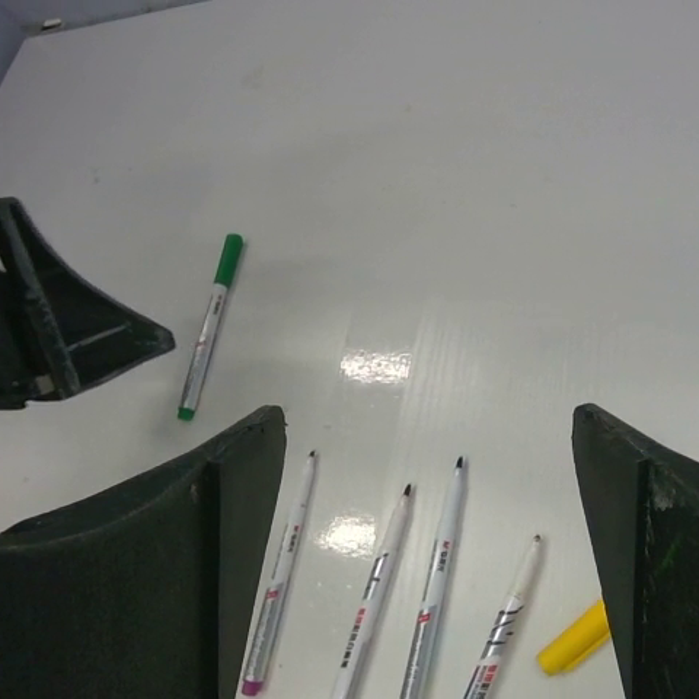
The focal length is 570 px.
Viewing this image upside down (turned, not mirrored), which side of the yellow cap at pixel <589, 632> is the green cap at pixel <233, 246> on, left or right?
right
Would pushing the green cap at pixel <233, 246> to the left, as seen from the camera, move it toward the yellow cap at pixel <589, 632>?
no
